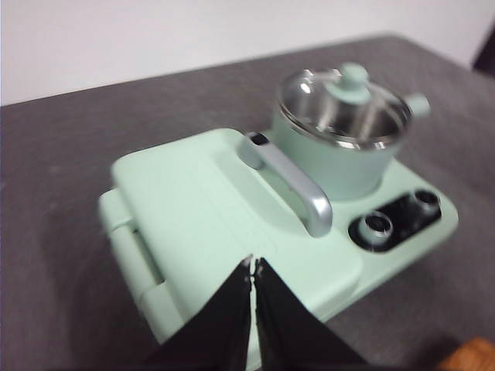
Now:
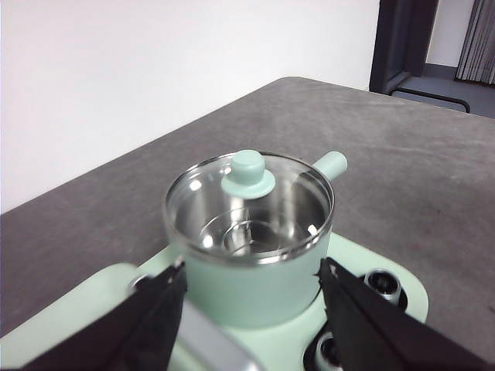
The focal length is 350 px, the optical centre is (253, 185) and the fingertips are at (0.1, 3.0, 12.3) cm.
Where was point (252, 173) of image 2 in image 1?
[356, 82]
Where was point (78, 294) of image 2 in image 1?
[198, 139]
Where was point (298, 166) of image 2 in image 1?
[389, 96]
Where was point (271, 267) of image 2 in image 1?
[347, 150]
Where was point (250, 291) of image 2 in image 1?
[325, 166]
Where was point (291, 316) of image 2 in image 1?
[349, 198]
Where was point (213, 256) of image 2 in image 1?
[307, 132]
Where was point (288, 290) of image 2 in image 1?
[352, 175]
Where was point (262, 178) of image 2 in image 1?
[361, 91]
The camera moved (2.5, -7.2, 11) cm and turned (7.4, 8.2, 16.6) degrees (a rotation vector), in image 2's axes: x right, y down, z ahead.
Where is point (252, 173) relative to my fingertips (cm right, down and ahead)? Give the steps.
In image 1: (356, 82)
Lens distortion: small
Without the rotation = (356, 82) rotated by (-7.4, -8.2, -16.6) degrees = (276, 115)
Parallax in y = 115 - 173 = -58 px
Pixels from centre = 115 - 185 = -70 px
Depth = (focal length · move down - pixels from centre · move ahead) / parallax = (350 · (-7.2) - (-70) · 11) / (-58) = (-2520 - (-770)) / (-58) = -1750 / (-58) = 30.2 cm
Right of the camera = (x - centre x) · depth / focal length = (252 - 253) · 30.2 / 350 = -0.1 cm
Down from the camera = (y - centre y) · depth / focal length = (173 - 185) · 30.2 / 350 = -1.0 cm
Offset = (right, down, depth) - fingertips = (-0.1, -1.0, 30.2) - (0.1, 3.0, 12.3) = (-0.2, -4.0, 17.9) cm
Between the fingers? no
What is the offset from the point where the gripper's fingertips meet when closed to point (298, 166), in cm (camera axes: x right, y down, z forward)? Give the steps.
In image 1: (389, 96)
Lens distortion: small
Without the rotation = (389, 96) rotated by (-7.4, -8.2, -16.6) degrees = (309, 119)
Parallax in y = 119 - 166 = -47 px
Pixels from centre = 119 - 185 = -66 px
Depth = (focal length · move down - pixels from centre · move ahead) / parallax = (350 · (-7.2) - (-66) · 11) / (-47) = (-2520 - (-726)) / (-47) = -1794 / (-47) = 38.2 cm
Right of the camera = (x - centre x) · depth / focal length = (298 - 253) · 38.2 / 350 = 4.9 cm
Down from the camera = (y - centre y) · depth / focal length = (166 - 185) · 38.2 / 350 = -2.1 cm
Offset = (right, down, depth) - fingertips = (4.9, -2.1, 38.2) - (0.1, 3.0, 12.3) = (4.8, -5.1, 25.9) cm
Between the fingers? no
